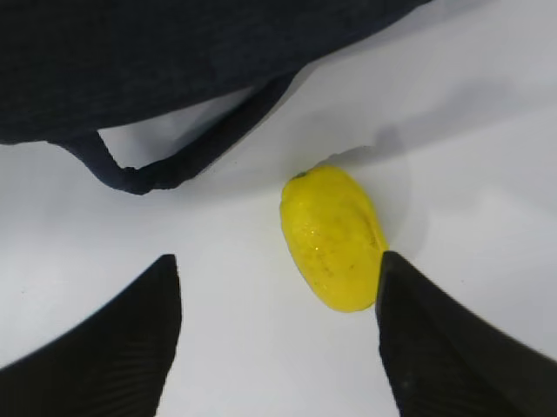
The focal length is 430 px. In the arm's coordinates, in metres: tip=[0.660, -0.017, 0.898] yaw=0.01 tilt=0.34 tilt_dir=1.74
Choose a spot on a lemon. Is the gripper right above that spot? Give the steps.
Lemon: at (332, 239)
Spot straight below the gripper: (282, 231)
Offset right in the image ≈ 0.022 m
Offset up in the image ≈ -0.002 m
Image right, in the arm's axes = (cos(yaw), sin(yaw)) = (cos(0.01), sin(0.01)) = (1.000, 0.010)
Image up, in the arm's axes = (-sin(yaw), cos(yaw)) = (-0.010, 1.000)
Move = offset right × image right + offset up × image up = 0.022 × (1.000, 0.010) + (-0.002) × (-0.010, 1.000) = (0.022, -0.002) m
Target = tip + move = (0.660, -0.017) + (0.022, -0.002) = (0.682, -0.019) m
Length of the move = √(0.022² + (-0.002)²) = 0.022 m
Lined up (within 0.02 m)? 0.022 ≥ 0.02, so no
